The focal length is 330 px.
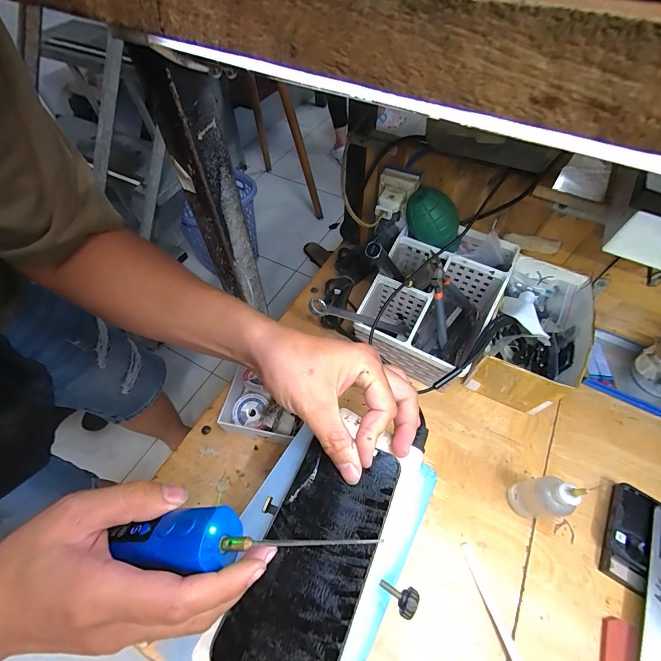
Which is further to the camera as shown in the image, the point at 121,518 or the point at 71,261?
the point at 71,261

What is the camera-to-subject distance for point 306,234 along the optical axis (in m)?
1.62

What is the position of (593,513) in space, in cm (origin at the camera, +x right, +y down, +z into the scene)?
(28.6, 19.9, 35.5)

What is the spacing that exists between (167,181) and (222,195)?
739 millimetres

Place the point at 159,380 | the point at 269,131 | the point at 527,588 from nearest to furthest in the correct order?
the point at 527,588 → the point at 159,380 → the point at 269,131

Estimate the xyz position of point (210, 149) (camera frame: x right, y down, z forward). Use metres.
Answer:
(-0.082, -0.123, 0.221)

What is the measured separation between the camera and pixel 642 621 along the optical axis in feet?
0.99

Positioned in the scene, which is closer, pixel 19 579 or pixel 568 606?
pixel 19 579

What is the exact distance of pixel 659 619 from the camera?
0.29 meters

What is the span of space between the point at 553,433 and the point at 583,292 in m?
0.18

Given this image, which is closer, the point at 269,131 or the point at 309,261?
the point at 309,261

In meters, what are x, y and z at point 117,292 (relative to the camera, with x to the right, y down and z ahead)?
(-0.190, -0.034, 0.291)

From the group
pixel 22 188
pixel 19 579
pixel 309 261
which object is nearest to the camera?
pixel 19 579

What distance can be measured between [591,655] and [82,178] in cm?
62.5

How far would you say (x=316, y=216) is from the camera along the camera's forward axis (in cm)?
167.5

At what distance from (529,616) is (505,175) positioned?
1.479ft

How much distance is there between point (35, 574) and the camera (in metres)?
0.17

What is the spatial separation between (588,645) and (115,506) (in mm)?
421

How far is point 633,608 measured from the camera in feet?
1.01

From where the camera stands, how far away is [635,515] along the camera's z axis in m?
0.34

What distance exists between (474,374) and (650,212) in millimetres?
226

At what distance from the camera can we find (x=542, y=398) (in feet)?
1.22

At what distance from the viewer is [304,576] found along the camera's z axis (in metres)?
0.21
